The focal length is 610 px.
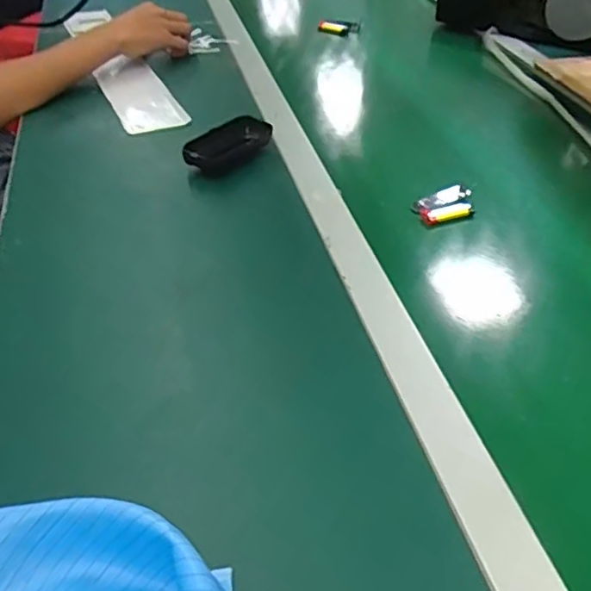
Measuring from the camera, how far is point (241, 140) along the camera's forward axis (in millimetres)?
692

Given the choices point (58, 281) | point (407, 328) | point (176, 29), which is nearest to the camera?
point (407, 328)

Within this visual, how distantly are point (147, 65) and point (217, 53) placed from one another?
113 millimetres

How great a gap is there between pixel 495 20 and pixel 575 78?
9.42 inches

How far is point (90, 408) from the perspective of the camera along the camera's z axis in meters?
0.636

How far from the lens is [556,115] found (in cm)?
86.4

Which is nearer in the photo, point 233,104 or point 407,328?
point 407,328

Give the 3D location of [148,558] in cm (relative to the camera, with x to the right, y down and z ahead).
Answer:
(-5.7, 10.3, 23.7)

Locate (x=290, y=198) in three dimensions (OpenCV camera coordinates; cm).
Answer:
(-0.5, -10.2, 63.9)

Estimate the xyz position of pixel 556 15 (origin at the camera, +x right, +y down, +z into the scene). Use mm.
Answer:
(351, -377, 814)

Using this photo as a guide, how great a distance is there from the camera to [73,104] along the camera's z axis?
2.565ft

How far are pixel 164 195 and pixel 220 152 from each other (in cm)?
8.9

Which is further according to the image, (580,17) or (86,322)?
(580,17)

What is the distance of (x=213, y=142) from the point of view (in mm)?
679

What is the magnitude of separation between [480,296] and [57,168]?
110.5cm

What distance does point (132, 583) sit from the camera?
0.234 m

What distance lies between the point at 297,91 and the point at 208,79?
1655mm

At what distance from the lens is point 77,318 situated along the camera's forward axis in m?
0.607

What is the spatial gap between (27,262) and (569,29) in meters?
0.741

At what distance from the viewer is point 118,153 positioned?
700 mm

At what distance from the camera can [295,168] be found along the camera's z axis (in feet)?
2.247

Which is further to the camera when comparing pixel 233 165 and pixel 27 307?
pixel 233 165

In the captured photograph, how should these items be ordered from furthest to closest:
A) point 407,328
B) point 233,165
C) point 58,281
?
point 233,165 → point 58,281 → point 407,328
